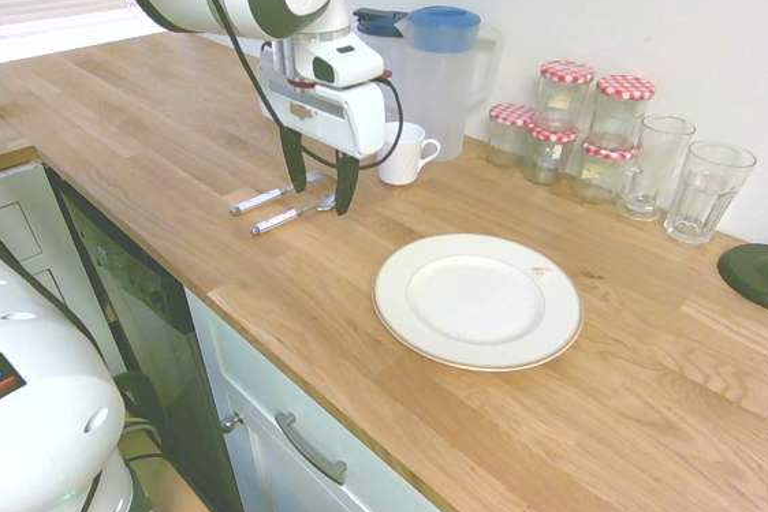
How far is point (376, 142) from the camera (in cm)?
59.3
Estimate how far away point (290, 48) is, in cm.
56.3
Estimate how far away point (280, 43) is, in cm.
56.7
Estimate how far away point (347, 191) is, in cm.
66.6
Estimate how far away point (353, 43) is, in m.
0.57
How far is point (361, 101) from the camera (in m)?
0.56
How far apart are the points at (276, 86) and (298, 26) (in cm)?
17.6
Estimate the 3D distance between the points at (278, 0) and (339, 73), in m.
0.10
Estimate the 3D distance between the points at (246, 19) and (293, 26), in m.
0.04
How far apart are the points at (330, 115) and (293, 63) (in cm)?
6.6
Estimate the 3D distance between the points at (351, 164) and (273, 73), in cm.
14.4
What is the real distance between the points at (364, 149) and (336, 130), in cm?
4.3
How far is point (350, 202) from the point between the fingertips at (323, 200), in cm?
5.1
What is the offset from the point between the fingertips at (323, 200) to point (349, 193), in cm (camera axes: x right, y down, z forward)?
3.6, -0.2, -4.8
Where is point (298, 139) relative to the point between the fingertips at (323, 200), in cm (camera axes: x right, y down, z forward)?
-3.0, -7.5, -2.2
